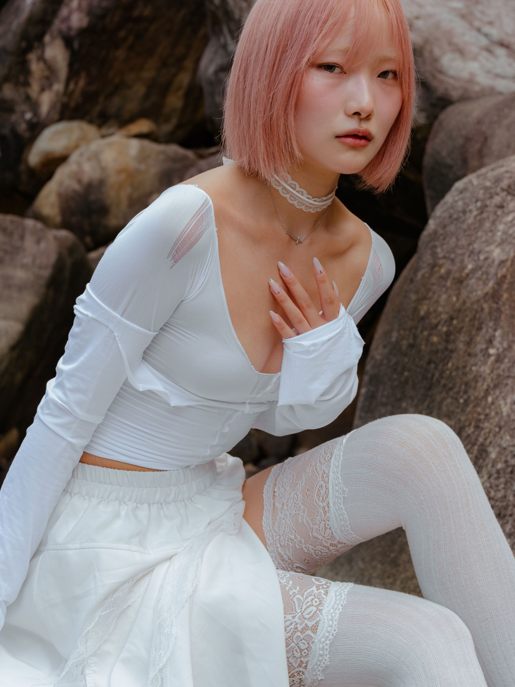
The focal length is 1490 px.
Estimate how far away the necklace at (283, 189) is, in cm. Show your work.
Opposite edges: (222, 161), (334, 197)
Physical size: about 12.9 cm
Size in the image = sqrt((334 - 222)^2 + (197 - 161)^2) = 118 px
Depth = focal length * physical size / size in the image = 1490 * 12.9 / 118 = 162.9 cm
